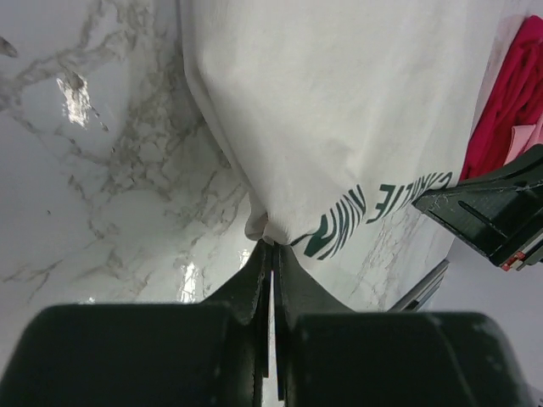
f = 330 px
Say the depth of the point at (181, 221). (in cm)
14.3
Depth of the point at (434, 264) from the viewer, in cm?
65.2
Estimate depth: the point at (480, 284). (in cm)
75.6
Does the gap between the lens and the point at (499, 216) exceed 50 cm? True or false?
False.
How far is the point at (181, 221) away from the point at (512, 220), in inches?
10.7
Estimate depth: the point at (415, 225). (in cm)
42.7
